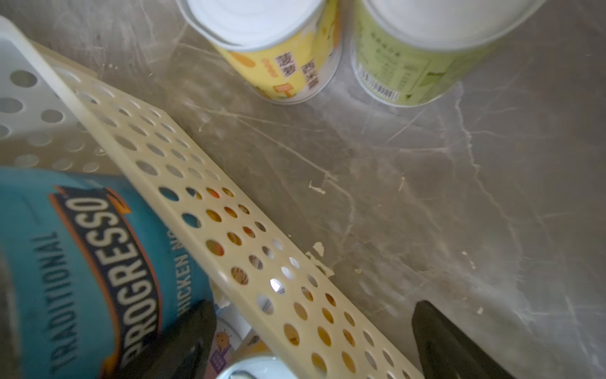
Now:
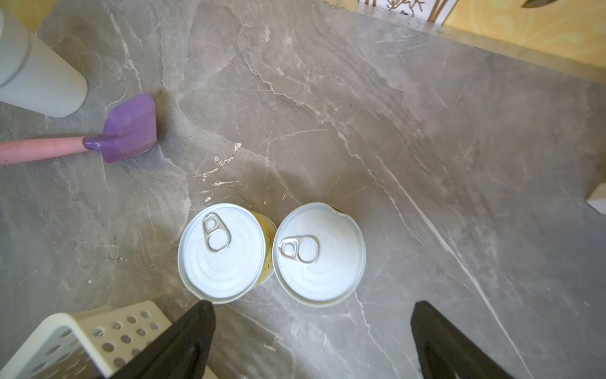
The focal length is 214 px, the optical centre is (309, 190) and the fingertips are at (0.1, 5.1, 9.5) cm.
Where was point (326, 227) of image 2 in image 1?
out of view
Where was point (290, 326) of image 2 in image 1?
[349, 162]
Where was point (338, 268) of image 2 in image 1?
out of view
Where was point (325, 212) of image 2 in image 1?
out of view
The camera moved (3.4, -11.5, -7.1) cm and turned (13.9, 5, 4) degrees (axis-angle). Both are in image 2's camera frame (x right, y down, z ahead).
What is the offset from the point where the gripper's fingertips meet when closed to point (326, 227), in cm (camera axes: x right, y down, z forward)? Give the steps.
Match in image 1: out of view, so can't triangulate
Depth ≈ 17.6 cm
Right of the camera ≈ 1.4 cm
Down from the camera ≈ 2.8 cm
Offset = (right, down, depth) - fingertips = (1.4, 2.8, 17.6) - (0.1, 5.1, 9.5) = (1.3, -2.3, 8.1) cm
Would closing now pinch that exact spot? no
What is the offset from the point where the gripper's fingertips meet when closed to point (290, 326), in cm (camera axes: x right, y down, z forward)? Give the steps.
Match in image 1: (349, 162)
Lens distortion: small, but non-square pixels can throw off triangulation
Depth ≈ 22.1 cm
Right of the camera ≈ -2.0 cm
Down from the camera ≈ 13.1 cm
Offset = (right, down, depth) - fingertips = (-2.0, 13.1, 22.1) - (0.1, 5.1, 9.5) = (-2.1, 8.0, 12.6) cm
Would closing now pinch that exact spot? no
